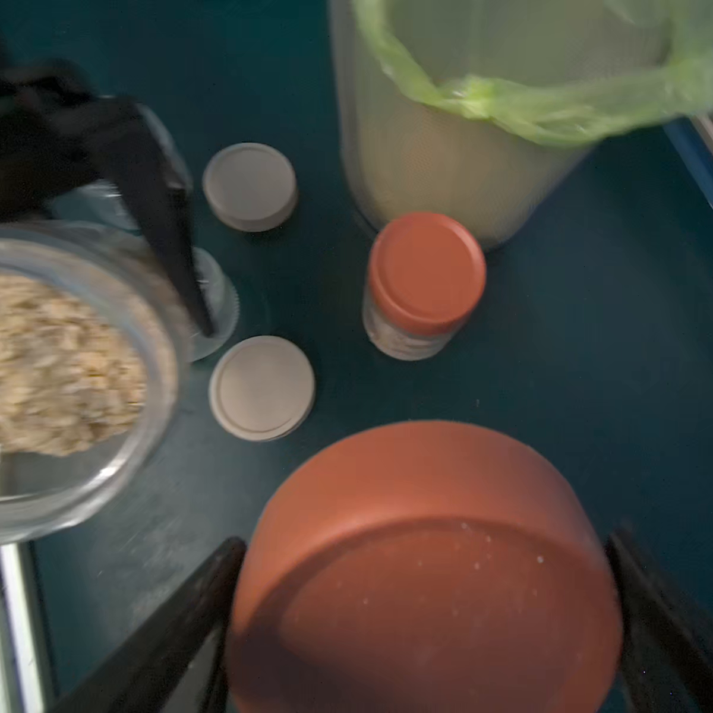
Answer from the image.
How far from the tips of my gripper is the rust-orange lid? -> about 1.0 inches
